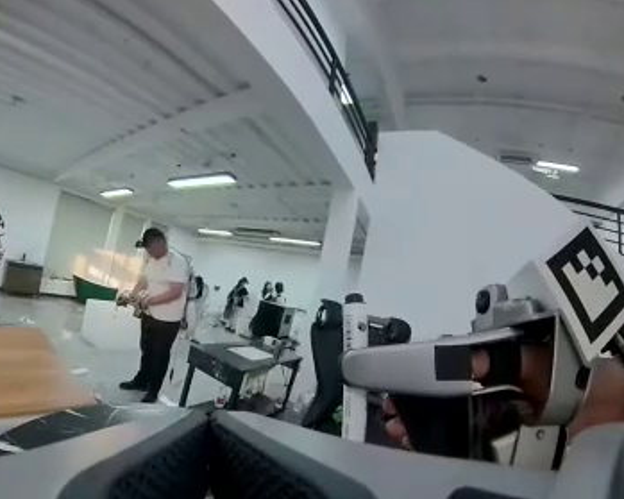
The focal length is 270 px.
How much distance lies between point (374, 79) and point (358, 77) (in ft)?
0.924

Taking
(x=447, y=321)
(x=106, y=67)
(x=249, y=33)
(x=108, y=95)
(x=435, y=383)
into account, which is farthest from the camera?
(x=447, y=321)

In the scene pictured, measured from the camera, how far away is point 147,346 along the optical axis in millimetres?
2133

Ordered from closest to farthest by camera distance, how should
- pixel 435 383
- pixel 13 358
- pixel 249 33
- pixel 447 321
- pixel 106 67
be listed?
pixel 435 383 → pixel 13 358 → pixel 249 33 → pixel 106 67 → pixel 447 321

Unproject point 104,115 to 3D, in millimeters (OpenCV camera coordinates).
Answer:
(-2161, -1628, 2298)

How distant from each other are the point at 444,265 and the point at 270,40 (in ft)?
10.627

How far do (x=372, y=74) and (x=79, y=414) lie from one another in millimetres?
5696

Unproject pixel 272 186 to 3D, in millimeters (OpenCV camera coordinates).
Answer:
(-573, -977, 4202)

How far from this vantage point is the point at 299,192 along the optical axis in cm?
426.7

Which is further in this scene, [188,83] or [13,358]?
[188,83]

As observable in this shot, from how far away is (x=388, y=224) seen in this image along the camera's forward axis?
3978 millimetres

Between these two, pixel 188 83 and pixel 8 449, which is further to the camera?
pixel 188 83

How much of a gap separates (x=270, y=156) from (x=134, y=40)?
6.442ft

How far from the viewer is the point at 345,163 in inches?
111.60

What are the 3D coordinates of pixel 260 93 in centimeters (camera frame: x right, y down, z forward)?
(-29.8, -110.4, 179.9)

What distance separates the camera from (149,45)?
1.494 metres

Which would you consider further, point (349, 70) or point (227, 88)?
point (349, 70)

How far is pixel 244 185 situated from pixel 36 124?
324.2 centimetres

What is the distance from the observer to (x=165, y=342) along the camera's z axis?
2179 millimetres

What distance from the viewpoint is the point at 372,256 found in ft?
12.899

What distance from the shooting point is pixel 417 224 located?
12.713ft

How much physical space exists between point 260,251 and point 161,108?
4650 mm

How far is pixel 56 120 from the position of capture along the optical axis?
7.376 ft
